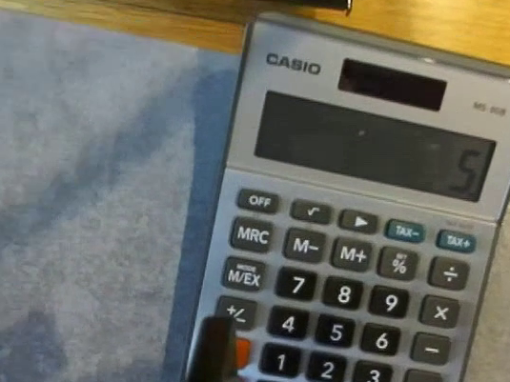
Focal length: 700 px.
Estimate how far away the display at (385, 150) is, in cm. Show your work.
Physical size ≈ 8.2 cm
Edges: (260, 123), (485, 173)
Size in the image = √((485 - 260)² + (173 - 123)²) = 230 px
Distance = focal length × physical size / size in the image = 700 × 8.2 / 230 = 25.0 cm
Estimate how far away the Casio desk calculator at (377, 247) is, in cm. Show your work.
Physical size ≈ 10.1 cm
Edges: (216, 210), (487, 273)
Size in the image = √((487 - 216)² + (273 - 210)²) = 278 px
Distance = focal length × physical size / size in the image = 700 × 10.1 / 278 = 25.4 cm
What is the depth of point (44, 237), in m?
0.25
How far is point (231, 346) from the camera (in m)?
0.14
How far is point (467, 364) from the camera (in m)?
0.26
